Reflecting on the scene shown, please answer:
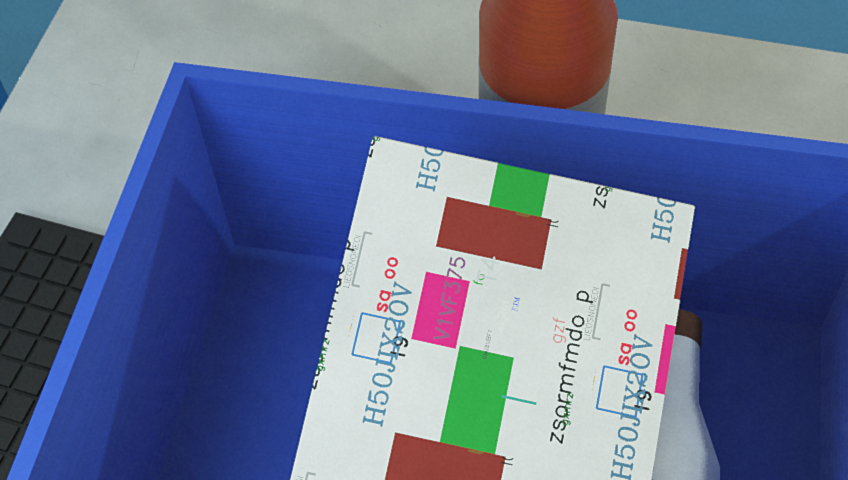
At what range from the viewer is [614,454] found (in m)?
0.546

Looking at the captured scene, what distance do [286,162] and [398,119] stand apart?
8.8cm

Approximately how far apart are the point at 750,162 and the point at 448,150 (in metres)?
0.164

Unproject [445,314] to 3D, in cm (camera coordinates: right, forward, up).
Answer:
(1.0, 56.0, -3.4)

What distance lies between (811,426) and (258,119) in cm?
37.2

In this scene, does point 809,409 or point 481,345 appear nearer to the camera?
point 481,345

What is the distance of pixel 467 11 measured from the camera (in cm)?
93.1

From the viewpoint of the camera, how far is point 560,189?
579 millimetres

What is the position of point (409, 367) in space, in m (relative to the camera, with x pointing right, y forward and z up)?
(-0.007, 0.552, -0.058)

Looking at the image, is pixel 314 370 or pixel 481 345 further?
pixel 314 370

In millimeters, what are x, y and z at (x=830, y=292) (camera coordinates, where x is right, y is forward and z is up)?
(243, 732, -31)

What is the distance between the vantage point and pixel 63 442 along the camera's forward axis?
1.899 feet

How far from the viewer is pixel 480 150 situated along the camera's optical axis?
68.2 centimetres

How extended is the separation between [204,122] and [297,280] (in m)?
0.137

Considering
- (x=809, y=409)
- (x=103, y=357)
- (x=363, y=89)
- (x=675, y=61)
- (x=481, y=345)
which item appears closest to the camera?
(x=481, y=345)

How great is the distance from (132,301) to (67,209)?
22.3 centimetres

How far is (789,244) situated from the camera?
2.297 ft

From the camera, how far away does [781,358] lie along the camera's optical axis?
75.4cm

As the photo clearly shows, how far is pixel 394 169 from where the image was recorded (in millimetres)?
578

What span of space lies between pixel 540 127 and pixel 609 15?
0.070m

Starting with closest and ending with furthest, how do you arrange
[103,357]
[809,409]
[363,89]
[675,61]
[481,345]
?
[481,345]
[103,357]
[363,89]
[809,409]
[675,61]

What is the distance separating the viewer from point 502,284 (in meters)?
0.565

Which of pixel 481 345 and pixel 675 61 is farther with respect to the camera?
pixel 675 61
